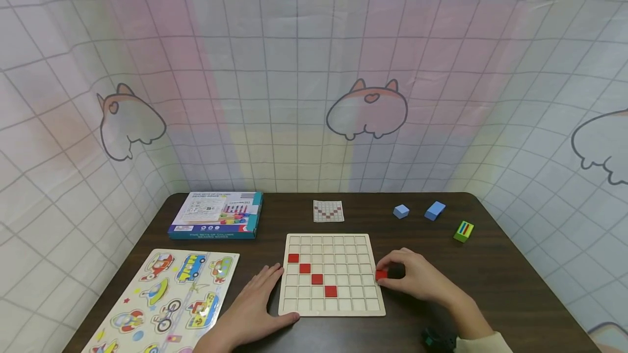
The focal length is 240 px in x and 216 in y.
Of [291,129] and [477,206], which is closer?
[291,129]

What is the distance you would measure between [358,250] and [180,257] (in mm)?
451

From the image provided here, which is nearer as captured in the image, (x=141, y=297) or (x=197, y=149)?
(x=141, y=297)

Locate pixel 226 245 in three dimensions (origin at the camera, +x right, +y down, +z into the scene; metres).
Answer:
(-0.233, 0.201, 0.646)

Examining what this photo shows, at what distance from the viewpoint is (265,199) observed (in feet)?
2.59

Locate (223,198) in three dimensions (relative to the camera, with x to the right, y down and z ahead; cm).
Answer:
(-28.1, 7.2, 74.8)

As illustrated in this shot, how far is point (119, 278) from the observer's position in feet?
1.85

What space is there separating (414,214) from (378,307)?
0.34 metres

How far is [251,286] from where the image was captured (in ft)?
1.68

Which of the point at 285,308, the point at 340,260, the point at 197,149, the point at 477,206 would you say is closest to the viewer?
the point at 285,308

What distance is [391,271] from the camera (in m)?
0.57

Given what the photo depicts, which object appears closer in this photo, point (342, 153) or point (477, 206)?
point (342, 153)

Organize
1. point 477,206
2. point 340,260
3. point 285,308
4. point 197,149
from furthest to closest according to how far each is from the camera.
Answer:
point 477,206 > point 197,149 > point 340,260 > point 285,308

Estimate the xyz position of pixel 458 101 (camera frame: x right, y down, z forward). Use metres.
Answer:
(0.349, -0.205, 0.594)

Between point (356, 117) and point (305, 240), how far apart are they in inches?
15.13

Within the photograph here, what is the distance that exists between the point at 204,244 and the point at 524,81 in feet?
2.94

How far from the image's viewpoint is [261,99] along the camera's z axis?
60.0 cm

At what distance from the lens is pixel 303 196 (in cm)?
80.1

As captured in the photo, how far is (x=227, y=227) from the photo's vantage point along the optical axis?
656mm

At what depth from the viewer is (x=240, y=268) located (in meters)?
0.59

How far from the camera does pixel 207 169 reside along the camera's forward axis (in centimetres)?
75.3

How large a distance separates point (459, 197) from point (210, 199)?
0.82 m

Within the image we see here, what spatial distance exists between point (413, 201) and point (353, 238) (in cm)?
26.9
